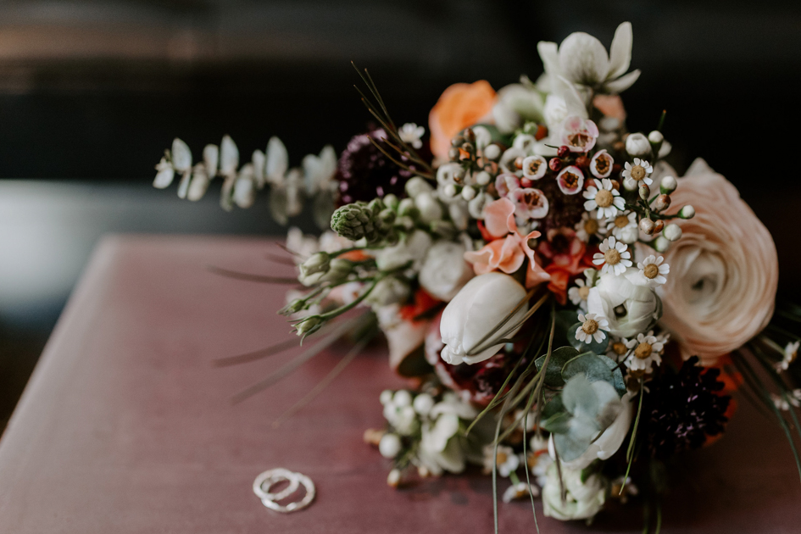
Measured across, the pair of silver rings at pixel (x=284, y=492) comes to two centimetres.
Side to side, the width of the white tulip at pixel (x=480, y=317) is about three centimetres.
From where the picture was taken, the white tulip at pixel (x=480, y=317) is about forty centimetres away.
The depth of the pair of silver rings at pixel (x=284, y=492) is forty-seven centimetres.
In real life, the pair of silver rings at pixel (x=284, y=492) is about three centimetres long.
When the orange rose bud at pixel (x=458, y=112) and the white ranunculus flower at pixel (x=718, y=269) are compared by camera distance, the farther is the orange rose bud.
